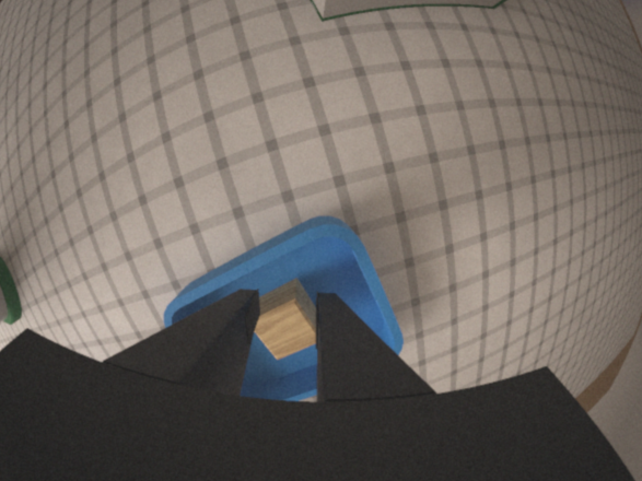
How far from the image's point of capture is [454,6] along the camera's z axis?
112mm

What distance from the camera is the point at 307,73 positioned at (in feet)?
0.41

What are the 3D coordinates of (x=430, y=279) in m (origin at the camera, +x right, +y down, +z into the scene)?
(0.075, 0.026, 0.162)

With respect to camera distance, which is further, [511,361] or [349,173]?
[511,361]

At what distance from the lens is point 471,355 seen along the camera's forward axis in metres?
0.18

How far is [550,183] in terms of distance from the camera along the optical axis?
5.90 inches

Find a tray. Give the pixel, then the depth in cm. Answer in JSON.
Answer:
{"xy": [314, 274], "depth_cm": 15.3}

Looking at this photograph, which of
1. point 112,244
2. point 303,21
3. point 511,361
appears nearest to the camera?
point 303,21

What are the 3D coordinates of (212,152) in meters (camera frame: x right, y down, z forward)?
(-0.063, -0.052, 0.134)

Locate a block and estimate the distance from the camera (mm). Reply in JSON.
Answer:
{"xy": [287, 319], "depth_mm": 126}

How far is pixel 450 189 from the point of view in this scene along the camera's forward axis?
14.8 centimetres

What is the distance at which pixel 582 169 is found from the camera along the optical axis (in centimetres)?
14.8

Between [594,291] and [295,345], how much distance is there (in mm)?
369

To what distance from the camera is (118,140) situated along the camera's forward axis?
4.93 inches

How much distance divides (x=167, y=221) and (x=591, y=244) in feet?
1.30

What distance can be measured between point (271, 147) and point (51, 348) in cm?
13.4

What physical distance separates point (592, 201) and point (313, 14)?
306mm

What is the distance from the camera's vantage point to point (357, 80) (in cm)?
12.8

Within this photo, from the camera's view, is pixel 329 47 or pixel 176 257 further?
pixel 176 257
